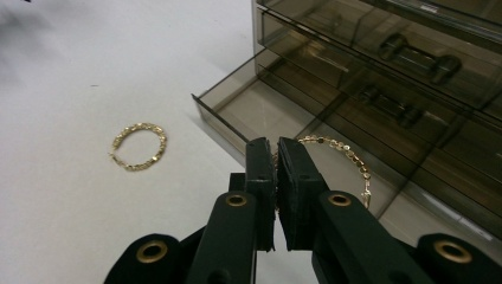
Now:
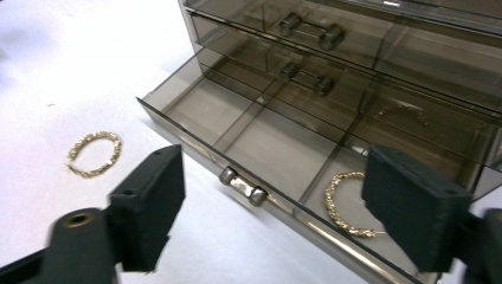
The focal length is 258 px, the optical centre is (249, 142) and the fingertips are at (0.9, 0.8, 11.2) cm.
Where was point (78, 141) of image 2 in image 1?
[123, 130]
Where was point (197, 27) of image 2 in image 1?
[264, 27]
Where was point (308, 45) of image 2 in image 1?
[408, 73]
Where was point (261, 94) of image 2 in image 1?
[324, 108]
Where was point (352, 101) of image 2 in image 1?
[437, 136]
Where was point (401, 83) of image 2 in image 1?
out of view
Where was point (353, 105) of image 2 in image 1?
[437, 141]
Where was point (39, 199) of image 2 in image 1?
[81, 187]
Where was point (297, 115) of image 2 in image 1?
[361, 137]
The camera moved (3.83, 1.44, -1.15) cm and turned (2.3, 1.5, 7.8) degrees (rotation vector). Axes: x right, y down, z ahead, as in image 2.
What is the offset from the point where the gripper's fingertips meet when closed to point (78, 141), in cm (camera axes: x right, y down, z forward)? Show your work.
In image 1: (123, 130)
Lens distortion: small
Without the rotation = (123, 130) rotated by (-2.3, -1.5, -7.8) degrees = (115, 158)
Shift in x = 115 - 78 = 37 px
Pixels from centre = 115 - 249 = -134 px
Depth = (focal length · move right - pixels from centre · move ahead) / shift = (258 · 3.83 - (-134) · (-1.15)) / 37 = (988.14 - 154.1) / 37 = 834.04 / 37 = 22.5 cm
Right of the camera ≈ -15.1 cm
Down from the camera ≈ -0.1 cm
From the fingertips = (right, down, depth) - fingertips = (-15.1, -0.1, 22.5) - (0.9, 0.8, 11.2) = (-16.0, -0.9, 11.3) cm
Would closing now pinch that exact spot? no
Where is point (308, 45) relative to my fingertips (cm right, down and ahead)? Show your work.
In image 1: (408, 73)
Lens distortion: small
Without the rotation = (408, 73) rotated by (-2.3, -1.5, -7.8) degrees = (387, 65)
Shift in x = 387 - 308 = 79 px
Pixels from centre = 387 - 249 = 138 px
Depth = (focal length · move right - pixels from centre · move ahead) / shift = (258 · 3.83 - 138 · (-1.15)) / 79 = (988.14 - (-158.7)) / 79 = 1146.84 / 79 = 14.5 cm
Right of the camera = (x - centre x) · depth / focal length = (308 - 249) · 14.5 / 258 = 3.3 cm
Down from the camera = (y - centre y) · depth / focal length = (45 - 142) · 14.5 / 258 = -5.5 cm
From the fingertips = (right, down, depth) - fingertips = (3.3, -5.5, 14.5) - (0.9, 0.8, 11.2) = (2.4, -6.3, 3.3) cm
Would closing now pinch that exact spot? no
